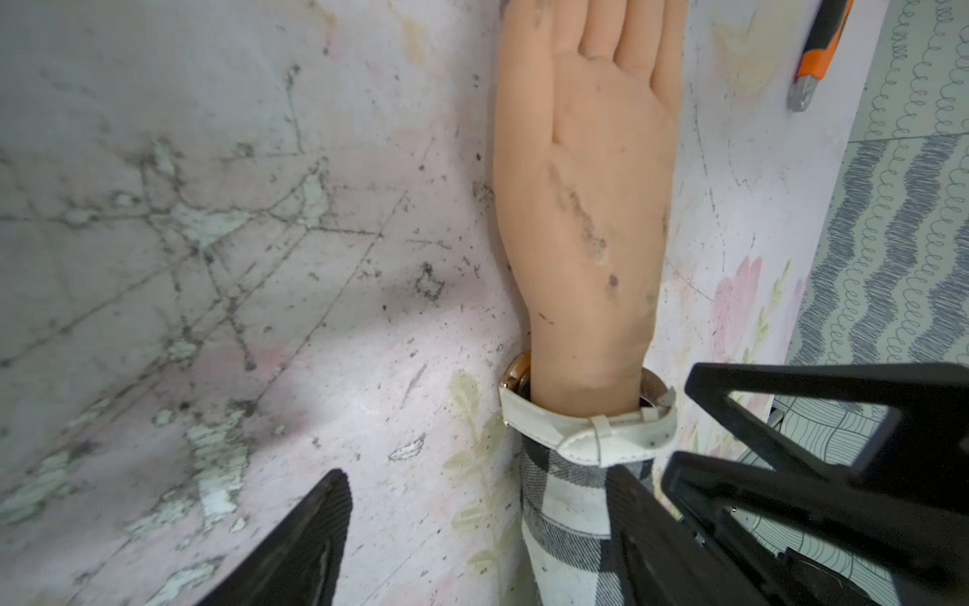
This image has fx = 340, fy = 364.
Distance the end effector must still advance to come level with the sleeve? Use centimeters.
approximately 2.4 cm
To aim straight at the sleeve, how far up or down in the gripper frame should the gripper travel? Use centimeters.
3.4 cm down
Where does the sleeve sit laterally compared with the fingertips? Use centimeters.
3.3 cm to the right
